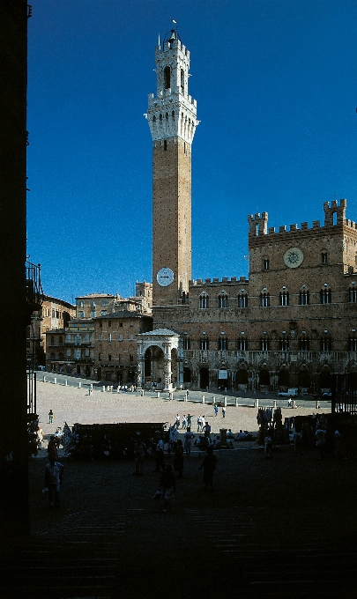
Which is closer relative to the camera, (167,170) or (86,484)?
(86,484)

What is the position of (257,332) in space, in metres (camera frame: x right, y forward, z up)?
(7.36, 47.66, -3.07)

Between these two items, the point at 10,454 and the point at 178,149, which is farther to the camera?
the point at 178,149

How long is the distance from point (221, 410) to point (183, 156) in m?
30.6

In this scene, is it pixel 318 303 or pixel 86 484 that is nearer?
pixel 86 484

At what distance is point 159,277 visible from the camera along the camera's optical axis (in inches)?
2115

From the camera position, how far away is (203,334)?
5094 cm

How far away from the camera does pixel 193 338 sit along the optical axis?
169ft

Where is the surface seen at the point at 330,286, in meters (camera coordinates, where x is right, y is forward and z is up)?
(12.92, 43.75, 1.09)

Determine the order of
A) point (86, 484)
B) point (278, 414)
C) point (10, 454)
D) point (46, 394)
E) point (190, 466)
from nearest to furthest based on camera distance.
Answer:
point (10, 454), point (86, 484), point (190, 466), point (278, 414), point (46, 394)

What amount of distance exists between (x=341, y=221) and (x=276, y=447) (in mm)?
27600

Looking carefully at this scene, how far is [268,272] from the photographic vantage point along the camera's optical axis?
47.7m

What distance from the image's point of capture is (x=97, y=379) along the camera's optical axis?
57.4 meters

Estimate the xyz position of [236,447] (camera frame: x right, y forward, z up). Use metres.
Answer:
(2.43, 21.44, -6.20)

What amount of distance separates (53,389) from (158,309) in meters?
14.9

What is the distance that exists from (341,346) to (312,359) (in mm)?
2746

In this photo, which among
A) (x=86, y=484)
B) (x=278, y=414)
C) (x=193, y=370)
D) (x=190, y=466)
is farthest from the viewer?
(x=193, y=370)

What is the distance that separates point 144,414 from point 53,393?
1225 cm

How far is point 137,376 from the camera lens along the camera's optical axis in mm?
52250

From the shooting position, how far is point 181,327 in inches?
2058

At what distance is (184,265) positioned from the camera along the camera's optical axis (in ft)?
176

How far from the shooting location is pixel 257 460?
59.3 ft

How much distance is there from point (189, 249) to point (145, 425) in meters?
36.7
